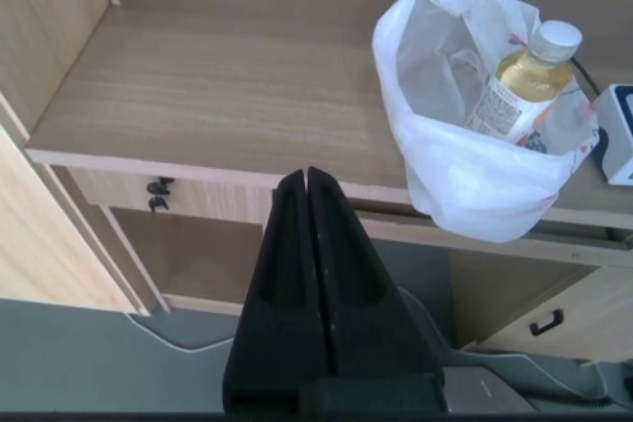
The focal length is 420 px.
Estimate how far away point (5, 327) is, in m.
1.13
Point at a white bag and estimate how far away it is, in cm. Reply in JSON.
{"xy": [485, 183], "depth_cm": 43.7}
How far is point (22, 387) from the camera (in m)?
1.04
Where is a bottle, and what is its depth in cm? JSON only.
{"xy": [531, 80], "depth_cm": 41.8}
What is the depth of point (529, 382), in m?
1.06
